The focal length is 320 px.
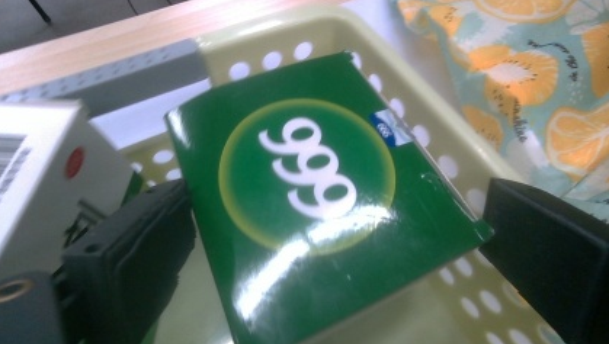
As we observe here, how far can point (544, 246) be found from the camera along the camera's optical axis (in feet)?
0.228

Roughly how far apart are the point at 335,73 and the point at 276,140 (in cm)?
3.8

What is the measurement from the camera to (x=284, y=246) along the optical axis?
0.284 ft

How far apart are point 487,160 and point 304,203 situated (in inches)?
2.32

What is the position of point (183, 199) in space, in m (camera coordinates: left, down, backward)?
(0.032, 0.007, -0.082)

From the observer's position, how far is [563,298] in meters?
0.066

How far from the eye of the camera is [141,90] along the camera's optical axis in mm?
121

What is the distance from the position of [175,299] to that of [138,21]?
267 millimetres

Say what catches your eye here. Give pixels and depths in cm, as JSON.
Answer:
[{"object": "green box", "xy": [316, 201], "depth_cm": 9.3}, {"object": "white box", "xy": [32, 164], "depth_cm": 8.2}, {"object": "basket", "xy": [279, 29], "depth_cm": 13.1}]

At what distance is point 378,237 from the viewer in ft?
0.289

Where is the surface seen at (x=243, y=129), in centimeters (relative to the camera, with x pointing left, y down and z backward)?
(2.0, -1.4, -10.5)

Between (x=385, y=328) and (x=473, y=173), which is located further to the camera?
(x=385, y=328)

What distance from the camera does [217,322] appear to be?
0.147 meters

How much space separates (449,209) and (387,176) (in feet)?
0.067

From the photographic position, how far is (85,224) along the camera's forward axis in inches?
3.77

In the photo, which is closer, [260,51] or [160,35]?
[260,51]

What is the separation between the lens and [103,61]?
0.869 feet

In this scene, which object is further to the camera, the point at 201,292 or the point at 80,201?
the point at 201,292
